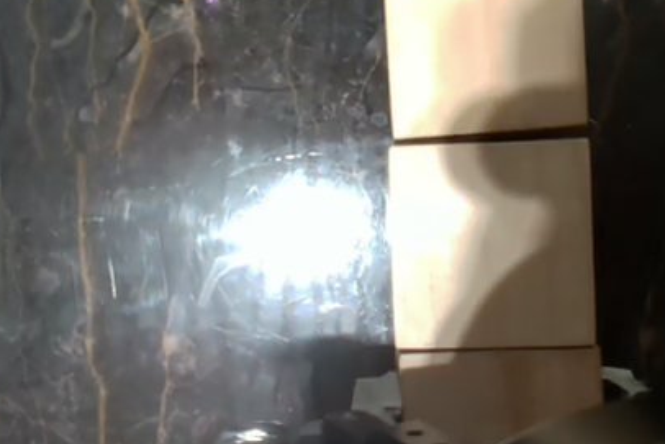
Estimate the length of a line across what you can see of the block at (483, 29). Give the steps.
Real span ≈ 4.7 cm
Opposite edges: (386, 35), (582, 24)
Span in pixels = √((582 − 386)² + (35 − 24)²) = 196 px
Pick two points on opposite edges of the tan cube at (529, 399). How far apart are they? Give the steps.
Real span ≈ 4.8 cm
Opposite edges: (403, 403), (601, 397)
Span in pixels = √((601 − 403)² + (403 − 397)²) = 198 px
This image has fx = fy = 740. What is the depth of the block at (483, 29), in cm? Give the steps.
Distance from the camera = focal length × real span ÷ span in pixels = 740 × 4.7 ÷ 196 = 17.7 cm
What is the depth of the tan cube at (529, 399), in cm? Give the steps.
Distance from the camera = focal length × real span ÷ span in pixels = 740 × 4.8 ÷ 198 = 17.9 cm
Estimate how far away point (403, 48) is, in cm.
18.1
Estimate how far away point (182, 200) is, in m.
0.23
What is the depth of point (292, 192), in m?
0.23
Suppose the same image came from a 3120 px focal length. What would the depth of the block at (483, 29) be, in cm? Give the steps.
Distance from the camera = focal length × real span ÷ span in pixels = 3120 × 4.7 ÷ 196 = 74.8 cm
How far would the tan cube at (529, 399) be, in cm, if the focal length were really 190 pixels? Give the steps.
Distance from the camera = focal length × real span ÷ span in pixels = 190 × 4.8 ÷ 198 = 4.6 cm
